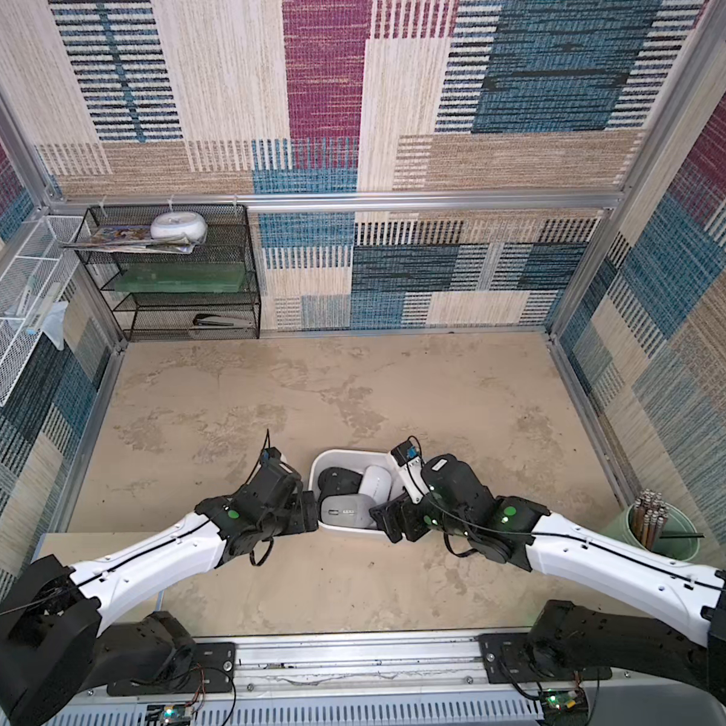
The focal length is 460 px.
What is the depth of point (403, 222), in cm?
103.0
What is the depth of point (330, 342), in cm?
121.0
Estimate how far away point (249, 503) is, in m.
0.659
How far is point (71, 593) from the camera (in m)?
0.448
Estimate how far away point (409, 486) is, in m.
0.727
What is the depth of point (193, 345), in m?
1.200
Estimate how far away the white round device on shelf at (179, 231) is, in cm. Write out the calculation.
Real size ≈ 10.7 cm
Edge pixels: (151, 231), (207, 231)
Size in pixels = 207 - 151 = 56 px
Depth = focal length · real size / size in pixels = 460 · 10.7 / 56 = 87.9 cm
